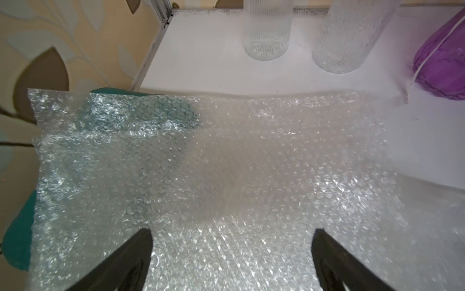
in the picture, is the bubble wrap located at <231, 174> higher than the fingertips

Yes

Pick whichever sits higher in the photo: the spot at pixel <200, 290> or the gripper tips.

The gripper tips

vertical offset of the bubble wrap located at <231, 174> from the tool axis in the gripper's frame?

Down: 5.0 centimeters

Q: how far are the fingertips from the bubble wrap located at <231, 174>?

Approx. 13.3 centimeters

